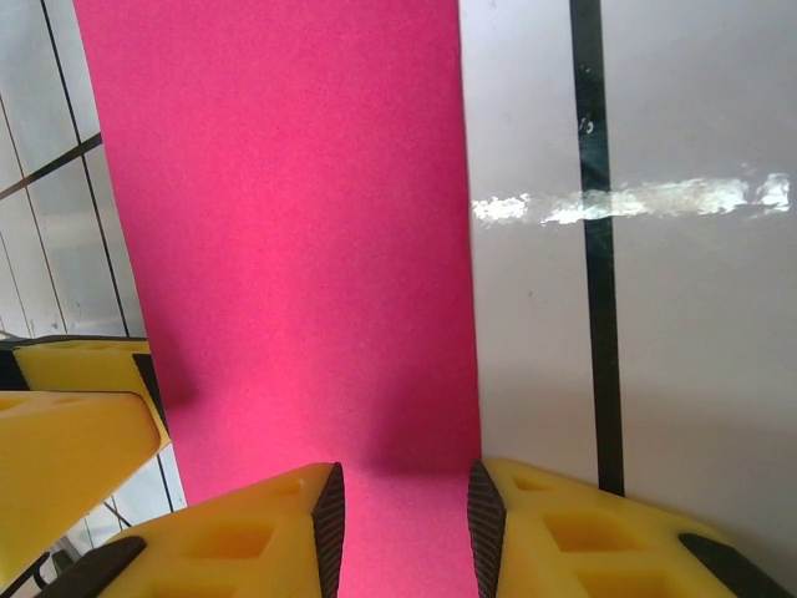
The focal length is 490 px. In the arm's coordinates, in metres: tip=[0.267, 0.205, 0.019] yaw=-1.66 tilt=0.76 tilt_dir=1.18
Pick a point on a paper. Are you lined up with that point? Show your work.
Paper: at (288, 224)
Spot straight below the gripper: (435, 467)
Offset right in the picture: about -0.036 m
Offset up in the picture: about 0.047 m
Picture right, in the arm's axes = (cos(yaw), sin(yaw)) = (cos(-1.66), sin(-1.66)) = (-0.089, -0.996)
Picture up, in the arm's axes = (-sin(yaw), cos(yaw)) = (0.996, -0.089)
Move = offset right * picture right + offset up * picture up = -0.036 * (-0.089, -0.996) + 0.047 * (0.996, -0.089) = (0.050, 0.032) m
Target = tip + move = (0.267, 0.205) + (0.050, 0.032) = (0.317, 0.237) m
Length of the move = sqrt(0.050^2 + 0.032^2) = 0.059 m
Lined up (within 0.02 m)? 0.059 >= 0.02, so no
